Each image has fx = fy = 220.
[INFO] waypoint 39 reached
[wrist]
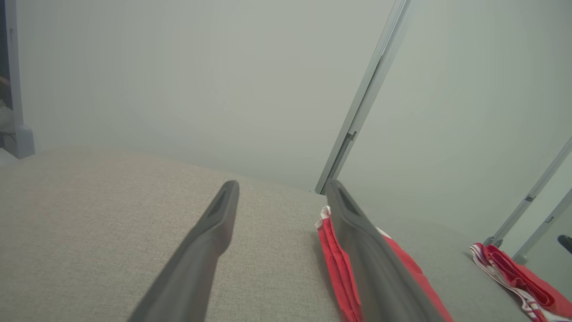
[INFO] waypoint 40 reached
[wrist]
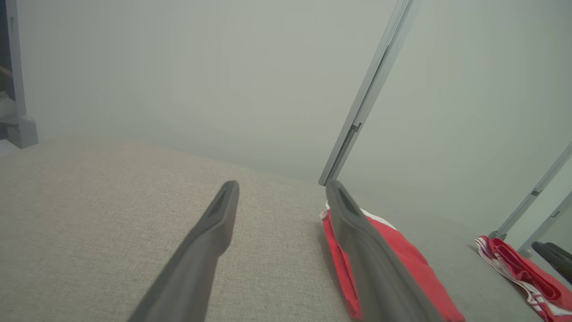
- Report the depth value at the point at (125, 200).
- The point at (125, 200) lies at roughly 28.0 cm from the camera.
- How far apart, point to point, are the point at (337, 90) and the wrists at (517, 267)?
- In the real scene, the point at (337, 90) and the wrists at (517, 267) are separated by 61.3 cm, point to point.
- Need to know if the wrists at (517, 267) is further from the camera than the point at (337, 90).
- no
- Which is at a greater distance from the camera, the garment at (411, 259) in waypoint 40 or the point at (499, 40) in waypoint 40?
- For the garment at (411, 259) in waypoint 40 versus the point at (499, 40) in waypoint 40, the deeper object is the point at (499, 40) in waypoint 40.
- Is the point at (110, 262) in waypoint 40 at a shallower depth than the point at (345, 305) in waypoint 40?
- yes
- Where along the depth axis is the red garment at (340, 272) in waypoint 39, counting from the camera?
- Measured from the camera, the red garment at (340, 272) in waypoint 39 is 25.8 cm away.
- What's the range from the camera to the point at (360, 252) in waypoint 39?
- The distance between the camera and the point at (360, 252) in waypoint 39 comes out to 7.0 cm.
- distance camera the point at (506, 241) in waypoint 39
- The point at (506, 241) in waypoint 39 is at a depth of 106.7 cm.
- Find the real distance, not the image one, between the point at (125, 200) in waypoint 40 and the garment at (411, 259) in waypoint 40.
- The estimated distance from the garment at (411, 259) in waypoint 40 to the point at (125, 200) in waypoint 40 is 38.0 cm.
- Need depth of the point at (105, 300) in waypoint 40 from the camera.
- The image puts the point at (105, 300) in waypoint 40 at a depth of 17.7 cm.
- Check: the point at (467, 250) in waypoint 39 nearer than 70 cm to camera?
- yes
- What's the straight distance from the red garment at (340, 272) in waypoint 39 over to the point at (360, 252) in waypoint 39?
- Measured point to point, the red garment at (340, 272) in waypoint 39 and the point at (360, 252) in waypoint 39 are 21.4 cm apart.
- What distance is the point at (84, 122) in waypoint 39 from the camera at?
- The distance between the camera and the point at (84, 122) in waypoint 39 comes out to 65.5 cm.
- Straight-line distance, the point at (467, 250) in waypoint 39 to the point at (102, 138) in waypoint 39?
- The direct distance between the point at (467, 250) in waypoint 39 and the point at (102, 138) in waypoint 39 works out to 106.4 cm.
